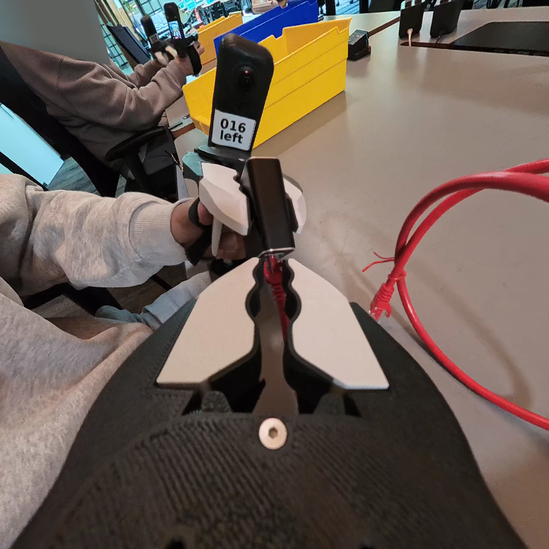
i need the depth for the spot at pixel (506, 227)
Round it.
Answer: around 21 centimeters
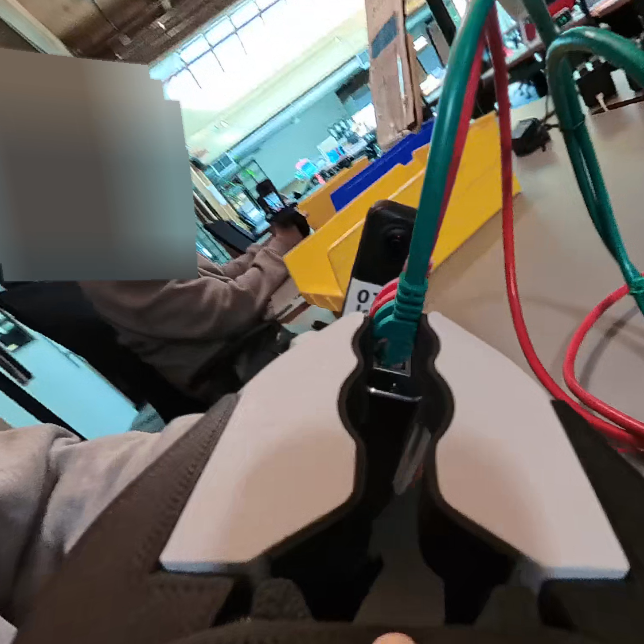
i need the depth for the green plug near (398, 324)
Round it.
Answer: around 13 centimeters
